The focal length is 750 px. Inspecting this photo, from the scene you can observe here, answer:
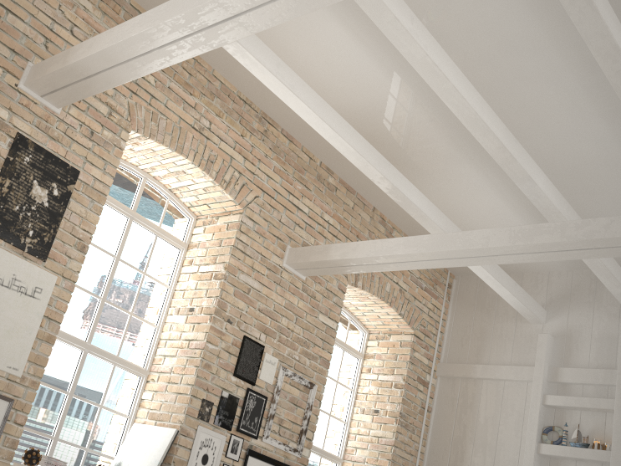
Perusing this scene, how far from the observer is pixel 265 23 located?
163 inches

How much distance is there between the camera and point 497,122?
19.0ft

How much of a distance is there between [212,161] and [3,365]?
8.84 feet

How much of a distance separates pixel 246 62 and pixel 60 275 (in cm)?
212

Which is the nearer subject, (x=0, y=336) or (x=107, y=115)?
(x=0, y=336)

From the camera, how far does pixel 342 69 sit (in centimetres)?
654

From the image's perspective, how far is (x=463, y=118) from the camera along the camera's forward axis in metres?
5.64

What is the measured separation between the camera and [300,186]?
775cm

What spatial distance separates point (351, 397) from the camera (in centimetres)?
924

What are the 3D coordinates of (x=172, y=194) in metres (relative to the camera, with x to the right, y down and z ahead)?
(-1.35, -0.38, 7.22)

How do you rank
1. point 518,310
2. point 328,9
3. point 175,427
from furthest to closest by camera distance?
1. point 518,310
2. point 175,427
3. point 328,9

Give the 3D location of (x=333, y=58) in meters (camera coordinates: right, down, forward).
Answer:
(0.18, -1.48, 6.42)

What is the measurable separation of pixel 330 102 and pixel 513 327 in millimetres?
3947

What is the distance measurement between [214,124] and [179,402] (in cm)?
254

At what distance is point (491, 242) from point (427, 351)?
3.58m

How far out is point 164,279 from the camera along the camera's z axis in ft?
23.3

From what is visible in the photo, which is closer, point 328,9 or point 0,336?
point 0,336

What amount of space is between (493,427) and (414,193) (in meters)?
3.35

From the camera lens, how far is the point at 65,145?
5564 mm

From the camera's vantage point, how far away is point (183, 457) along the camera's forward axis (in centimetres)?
620

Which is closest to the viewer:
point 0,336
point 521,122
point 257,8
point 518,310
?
point 257,8

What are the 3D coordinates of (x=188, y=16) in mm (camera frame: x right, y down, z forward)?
(-695, -1233, 4214)

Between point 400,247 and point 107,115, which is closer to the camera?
point 107,115
